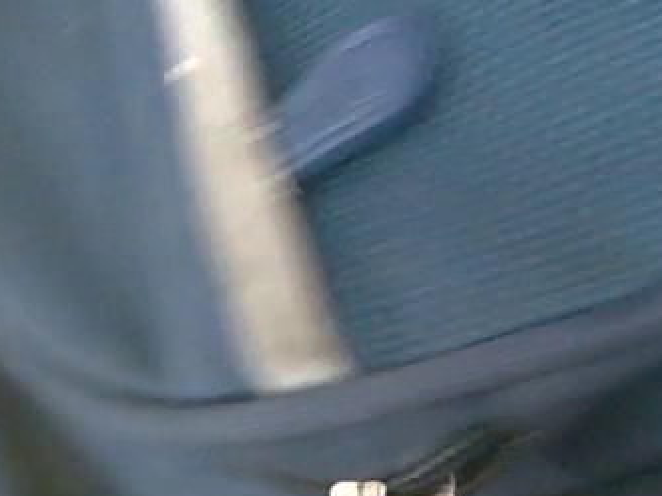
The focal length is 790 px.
How far is the surface at (x=473, y=208) from where the picture was taken?
(a) 9.3 centimetres (b) 15.1 centimetres
Answer: a
What's the distance to the surface at (x=609, y=156) from the camera position?
(a) 8.6 centimetres (b) 13.5 centimetres
Answer: a
What's the camera's distance to the surface at (x=337, y=303)?
(a) 10.1 centimetres (b) 4.6 centimetres (c) 48.8 centimetres (d) 22.2 centimetres
Answer: a
I need to know: is the surface at (x=276, y=160) nearer the camera than the surface at (x=553, y=255) is?
(a) No (b) Yes
Answer: a
Tell me: the surface at (x=6, y=0) or the surface at (x=571, y=277), which is nearer the camera?
(a) the surface at (x=571, y=277) (b) the surface at (x=6, y=0)
Answer: a
